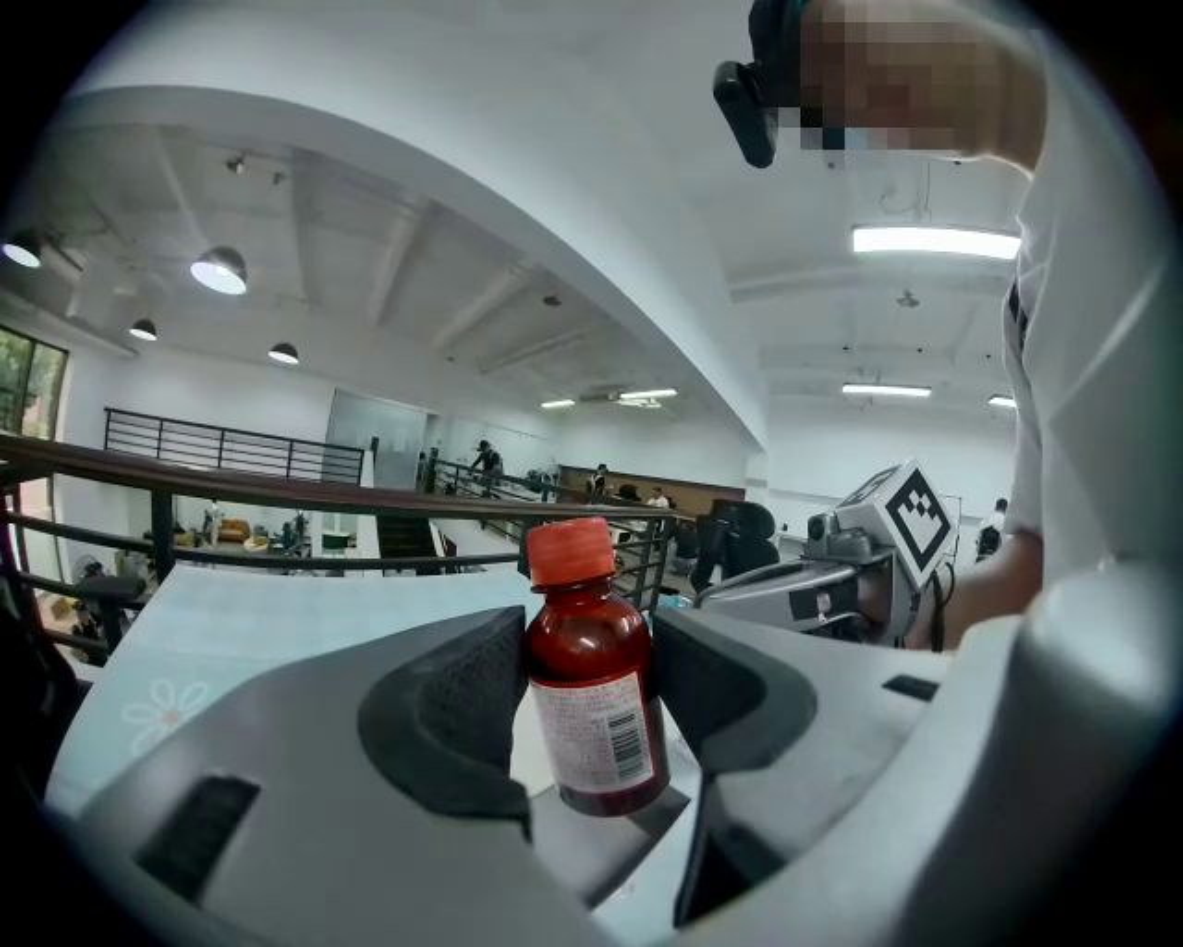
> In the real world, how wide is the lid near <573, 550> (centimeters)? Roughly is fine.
2 centimeters
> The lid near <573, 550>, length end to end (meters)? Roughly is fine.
0.03 meters
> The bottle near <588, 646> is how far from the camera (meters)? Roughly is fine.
0.08 meters
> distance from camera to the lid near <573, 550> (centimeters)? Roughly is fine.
9 centimeters
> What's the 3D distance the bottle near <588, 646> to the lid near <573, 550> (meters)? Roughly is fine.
0.03 meters
